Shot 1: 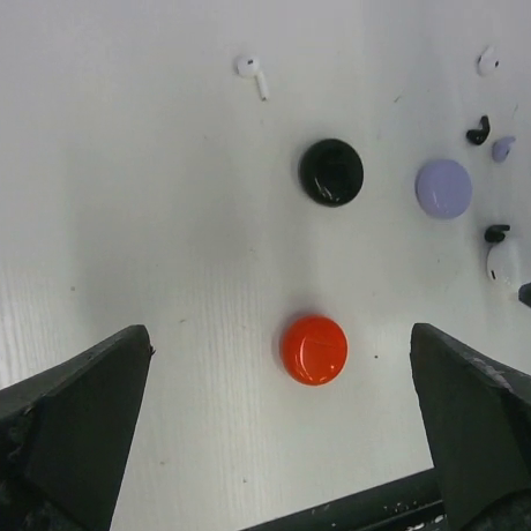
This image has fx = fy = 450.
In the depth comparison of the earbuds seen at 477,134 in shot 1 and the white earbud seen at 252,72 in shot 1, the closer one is the white earbud.
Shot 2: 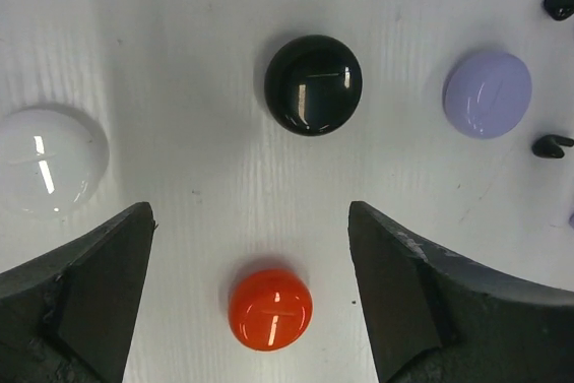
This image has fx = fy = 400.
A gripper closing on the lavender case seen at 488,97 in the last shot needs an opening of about 0.05 meters.
